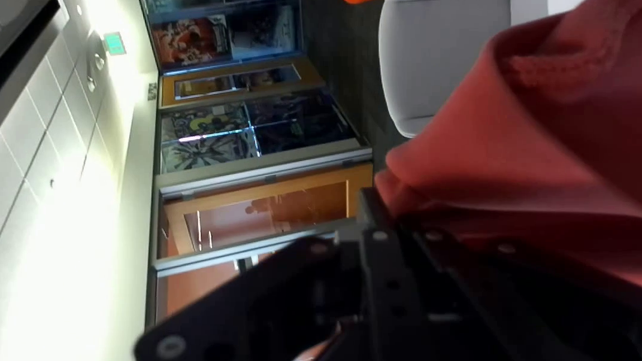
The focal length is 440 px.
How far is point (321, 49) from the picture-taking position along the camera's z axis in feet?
16.57

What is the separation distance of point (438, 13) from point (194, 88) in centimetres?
412.6

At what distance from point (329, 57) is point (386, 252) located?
4881 mm

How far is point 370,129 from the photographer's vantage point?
4010mm

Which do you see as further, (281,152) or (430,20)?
(281,152)

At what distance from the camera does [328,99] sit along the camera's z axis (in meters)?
4.82

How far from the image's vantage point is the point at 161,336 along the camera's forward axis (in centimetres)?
8.7

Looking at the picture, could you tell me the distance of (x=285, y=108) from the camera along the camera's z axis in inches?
185.05

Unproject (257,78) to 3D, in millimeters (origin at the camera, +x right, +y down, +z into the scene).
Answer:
(-759, -1222, 5203)

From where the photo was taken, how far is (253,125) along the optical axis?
4.46 metres

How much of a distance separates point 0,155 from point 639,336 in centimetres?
288.6

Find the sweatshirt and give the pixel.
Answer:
(547, 168)

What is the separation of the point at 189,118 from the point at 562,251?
468.0cm

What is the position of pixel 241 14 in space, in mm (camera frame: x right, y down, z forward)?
(-1019, -2114, 5497)

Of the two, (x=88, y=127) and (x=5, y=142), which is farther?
(x=88, y=127)

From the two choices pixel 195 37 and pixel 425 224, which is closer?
pixel 425 224

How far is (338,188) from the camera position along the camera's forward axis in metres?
4.11

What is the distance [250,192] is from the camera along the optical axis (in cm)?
381.2
